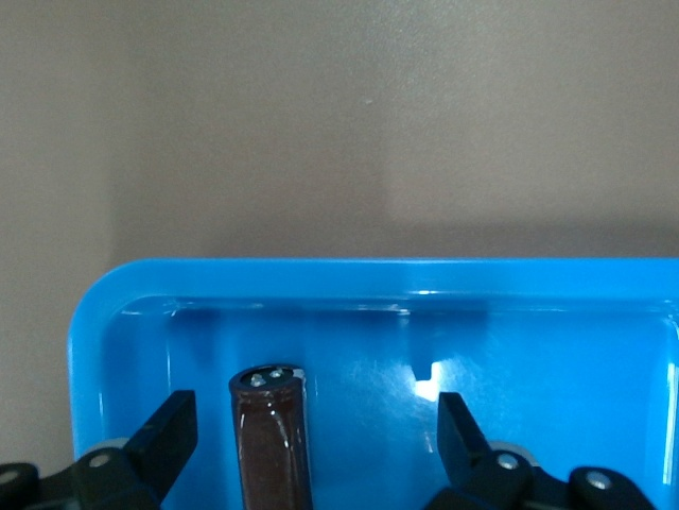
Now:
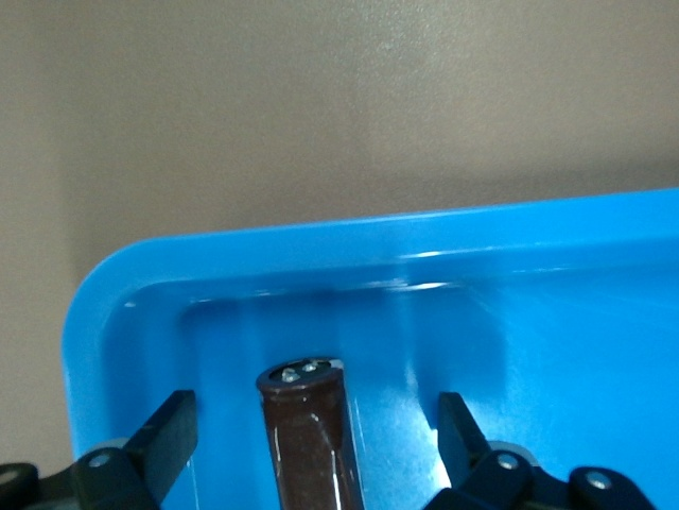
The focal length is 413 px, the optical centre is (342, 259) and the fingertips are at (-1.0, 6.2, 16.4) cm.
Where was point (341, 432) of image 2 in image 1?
[297, 431]
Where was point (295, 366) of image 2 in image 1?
[264, 371]
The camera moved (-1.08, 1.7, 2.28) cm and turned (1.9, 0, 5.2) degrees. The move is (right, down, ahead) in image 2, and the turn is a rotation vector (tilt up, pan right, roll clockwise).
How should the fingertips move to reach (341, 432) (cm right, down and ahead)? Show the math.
In image 1: (297, 431)
Lens distortion: small
With the camera's turn undone = (297, 431) rotated by (-1.9, 0, -5.2) degrees = (313, 451)
Parallax in x = 313 − 341 = -28 px
Pixels from centre = 313 − 342 = -29 px
Depth = (focal length × move right − pixels from centre × move ahead) ÷ parallax = (413 × (-1.08) − (-29) × 2.28) ÷ (-28) = (-446.04 − (-66.12)) ÷ (-28) = -379.92 ÷ (-28) = 13.6 cm
Right of the camera = (x − centre x) × depth ÷ focal length = (341 − 342) × 13.6 ÷ 413 = 0.0 cm
Down from the camera = (y − centre y) × depth ÷ focal length = (432 − 259) × 13.6 ÷ 413 = 5.7 cm
Offset = (right, down, depth) − fingertips = (0.0, 5.7, 13.6) − (-1.0, 6.2, 16.4) = (1.0, -0.5, -2.8) cm
Between the fingers? maybe
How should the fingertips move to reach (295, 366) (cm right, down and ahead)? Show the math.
In image 1: (264, 371)
Lens distortion: small
With the camera's turn undone = (264, 371) rotated by (-1.9, 0, -5.2) degrees = (274, 393)
Parallax in y = 393 − 366 = 27 px
Pixels from centre = 393 − 259 = 134 px
Depth = (focal length × move down − pixels from centre × move ahead) ÷ parallax = (413 × 1.7 − 134 × 2.28) ÷ 27 = (702.1 − 305.52) ÷ 27 = 396.58 ÷ 27 = 14.7 cm
Right of the camera = (x − centre x) × depth ÷ focal length = (295 − 342) × 14.7 ÷ 413 = -1.7 cm
Down from the camera = (y − centre y) × depth ÷ focal length = (366 − 259) × 14.7 ÷ 413 = 3.8 cm
Offset = (right, down, depth) − fingertips = (-1.7, 3.8, 14.7) − (-1.0, 6.2, 16.4) = (-0.7, -2.4, -1.7) cm
Between the fingers? no
